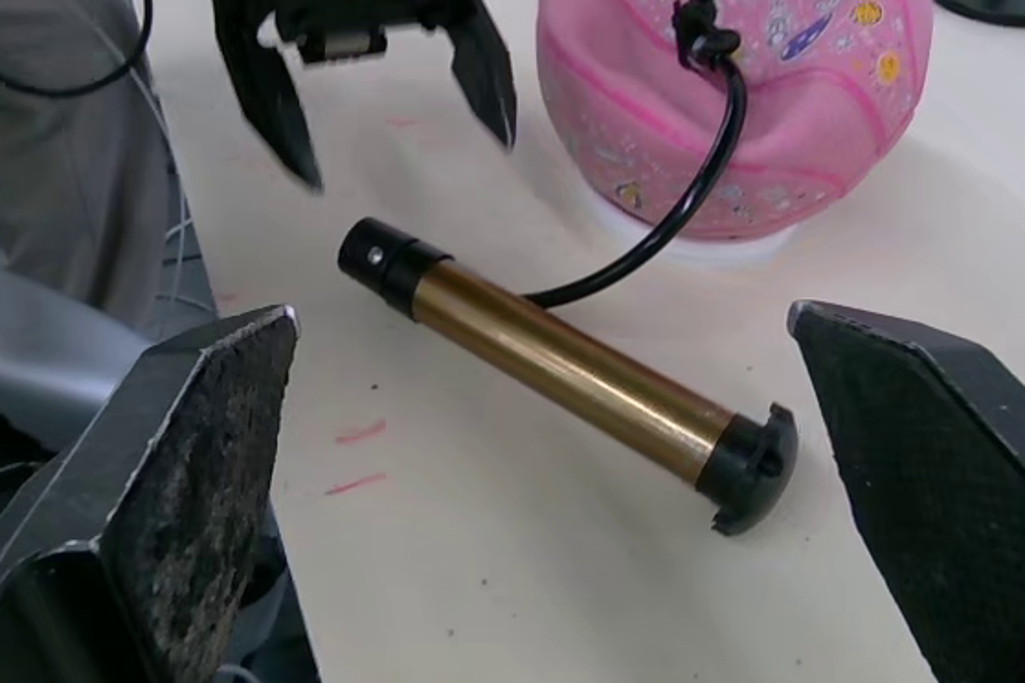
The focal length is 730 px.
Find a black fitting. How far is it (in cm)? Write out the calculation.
Position in the image: (746, 470)
Endpoints: (716, 529), (782, 407)
Span in pixels = √((782 − 716)² + (529 − 407)²) = 139 px
Physical span ≈ 4.5 cm
Distance from the camera = focal length × physical span ÷ span in pixels = 730 × 4.5 ÷ 139 = 23.6 cm
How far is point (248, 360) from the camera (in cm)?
8.4
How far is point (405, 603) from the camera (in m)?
0.226
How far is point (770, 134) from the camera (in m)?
0.265
